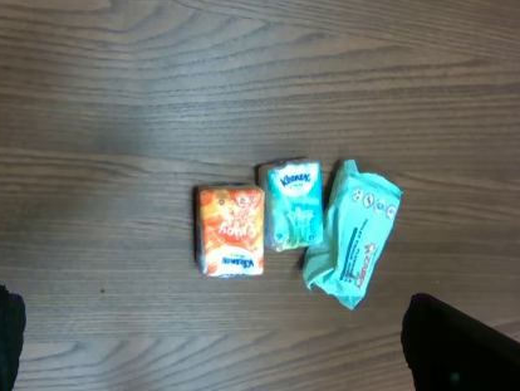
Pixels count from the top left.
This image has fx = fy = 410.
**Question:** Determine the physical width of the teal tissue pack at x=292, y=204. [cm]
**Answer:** The teal tissue pack at x=292, y=204: about 5.0 centimeters.

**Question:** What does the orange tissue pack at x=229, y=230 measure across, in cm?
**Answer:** My estimate is 5.4 centimeters.

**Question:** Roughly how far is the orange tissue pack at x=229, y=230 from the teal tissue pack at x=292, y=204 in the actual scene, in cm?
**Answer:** ~5.8 centimeters

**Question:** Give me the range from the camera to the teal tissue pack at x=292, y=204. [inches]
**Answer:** Roughly 13.5 inches from the viewpoint.

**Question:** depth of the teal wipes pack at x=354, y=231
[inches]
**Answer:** That's 14.5 inches.

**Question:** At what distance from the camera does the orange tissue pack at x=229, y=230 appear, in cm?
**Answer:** 33.1 centimeters, roughly.

